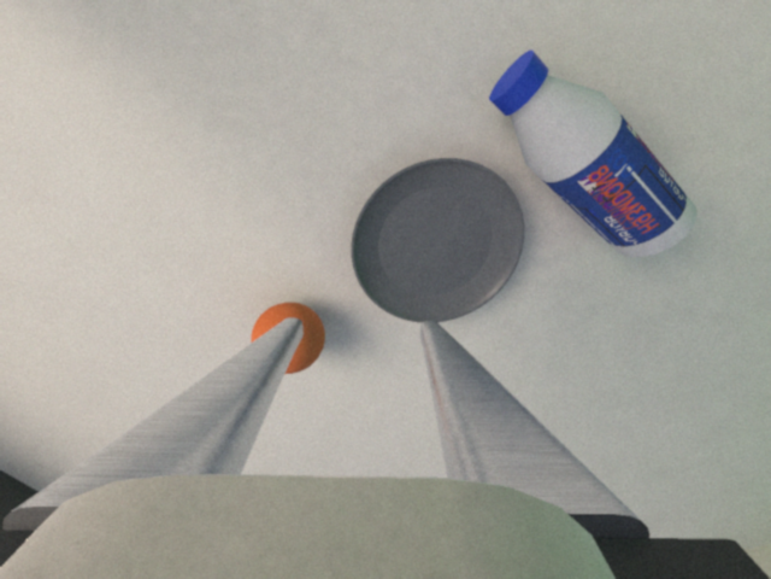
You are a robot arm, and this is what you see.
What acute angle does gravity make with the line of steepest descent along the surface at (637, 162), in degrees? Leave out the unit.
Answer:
67
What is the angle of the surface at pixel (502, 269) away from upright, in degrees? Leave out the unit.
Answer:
57
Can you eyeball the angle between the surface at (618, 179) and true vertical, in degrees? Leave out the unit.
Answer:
82
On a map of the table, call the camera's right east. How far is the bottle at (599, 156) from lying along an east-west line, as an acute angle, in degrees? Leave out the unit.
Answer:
36
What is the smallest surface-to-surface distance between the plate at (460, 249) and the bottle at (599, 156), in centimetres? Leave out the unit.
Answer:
1.6
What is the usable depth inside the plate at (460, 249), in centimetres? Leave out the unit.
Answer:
1.1
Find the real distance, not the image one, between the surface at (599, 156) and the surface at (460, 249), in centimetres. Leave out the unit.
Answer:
10.6
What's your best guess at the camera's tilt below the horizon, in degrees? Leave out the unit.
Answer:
60
